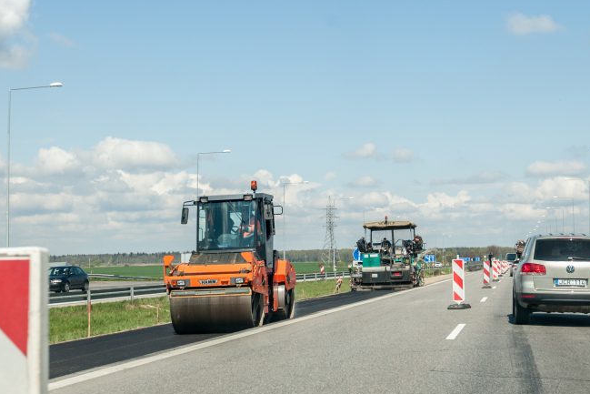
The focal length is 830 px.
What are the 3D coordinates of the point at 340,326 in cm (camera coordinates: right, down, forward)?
(90, 255, 1644)

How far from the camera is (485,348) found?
1214 centimetres

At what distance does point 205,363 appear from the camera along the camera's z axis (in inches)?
424

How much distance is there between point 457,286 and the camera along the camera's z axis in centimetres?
2187

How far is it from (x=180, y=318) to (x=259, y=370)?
22.8 ft

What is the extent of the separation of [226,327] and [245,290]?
104 cm

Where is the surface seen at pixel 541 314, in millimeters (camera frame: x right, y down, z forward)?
(6012, 2863, 20184)

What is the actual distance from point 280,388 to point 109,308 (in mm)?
20866

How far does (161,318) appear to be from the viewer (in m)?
24.0

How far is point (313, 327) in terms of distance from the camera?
644 inches

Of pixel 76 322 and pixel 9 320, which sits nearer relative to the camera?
pixel 9 320

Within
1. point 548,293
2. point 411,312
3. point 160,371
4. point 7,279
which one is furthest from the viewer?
point 411,312

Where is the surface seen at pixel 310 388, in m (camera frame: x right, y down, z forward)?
(0.16, 1.95, 8.52)

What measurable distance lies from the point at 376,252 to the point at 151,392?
114 feet

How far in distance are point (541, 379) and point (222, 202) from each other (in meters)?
10.2

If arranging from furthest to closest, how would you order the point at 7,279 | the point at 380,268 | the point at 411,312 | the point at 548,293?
the point at 380,268 > the point at 411,312 > the point at 548,293 > the point at 7,279

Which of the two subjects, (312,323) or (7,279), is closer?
(7,279)

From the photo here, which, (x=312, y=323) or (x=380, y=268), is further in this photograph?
(x=380, y=268)

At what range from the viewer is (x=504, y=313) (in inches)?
790

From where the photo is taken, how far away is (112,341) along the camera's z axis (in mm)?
15912

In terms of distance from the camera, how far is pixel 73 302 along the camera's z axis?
2853 centimetres

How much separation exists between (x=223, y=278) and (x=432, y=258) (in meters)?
54.0

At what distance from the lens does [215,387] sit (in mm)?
8731
